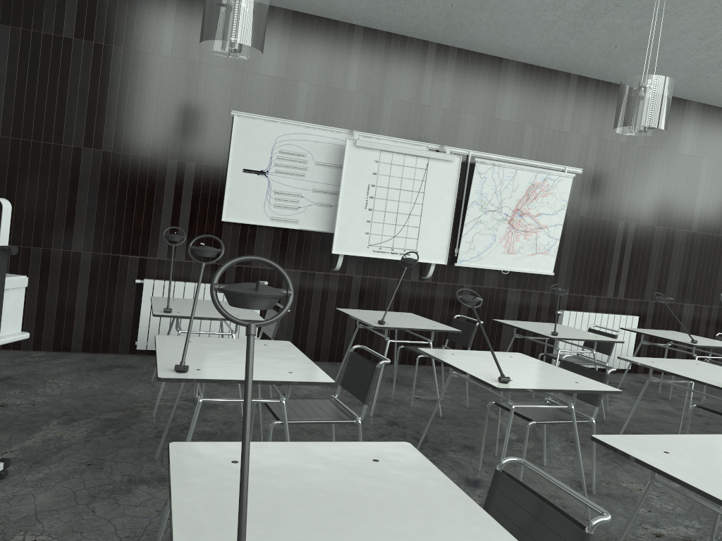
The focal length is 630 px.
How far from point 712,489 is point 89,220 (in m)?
4.97

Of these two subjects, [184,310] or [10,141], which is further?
[10,141]

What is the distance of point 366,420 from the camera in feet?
14.3

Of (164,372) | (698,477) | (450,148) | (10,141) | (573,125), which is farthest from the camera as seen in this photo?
(573,125)

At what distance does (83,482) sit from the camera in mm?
2892

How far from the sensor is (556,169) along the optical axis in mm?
6776

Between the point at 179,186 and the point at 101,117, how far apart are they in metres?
0.85

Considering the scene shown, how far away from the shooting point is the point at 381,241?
5.96 meters

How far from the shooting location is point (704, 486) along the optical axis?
1.79 m

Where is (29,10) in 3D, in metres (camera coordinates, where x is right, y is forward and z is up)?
(-2.70, 5.10, 2.12)

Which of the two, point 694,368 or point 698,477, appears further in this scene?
point 694,368

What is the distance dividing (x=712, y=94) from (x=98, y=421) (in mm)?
7183

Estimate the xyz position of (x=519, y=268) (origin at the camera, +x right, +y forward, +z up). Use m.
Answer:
(1.69, 6.66, 0.03)

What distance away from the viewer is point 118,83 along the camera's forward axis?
5.33 m

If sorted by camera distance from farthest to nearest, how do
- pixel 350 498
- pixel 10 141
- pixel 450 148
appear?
pixel 450 148
pixel 10 141
pixel 350 498

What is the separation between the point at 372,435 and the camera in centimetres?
403

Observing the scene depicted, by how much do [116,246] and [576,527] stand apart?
4837 millimetres

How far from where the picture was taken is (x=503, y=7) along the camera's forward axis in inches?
225

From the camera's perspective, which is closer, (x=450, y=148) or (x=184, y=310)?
(x=184, y=310)

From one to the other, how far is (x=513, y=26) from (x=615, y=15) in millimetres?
920

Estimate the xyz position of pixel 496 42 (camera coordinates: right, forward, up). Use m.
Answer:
(1.35, 6.23, 2.27)

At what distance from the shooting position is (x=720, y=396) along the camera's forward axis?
21.7ft

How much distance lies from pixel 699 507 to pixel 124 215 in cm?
472
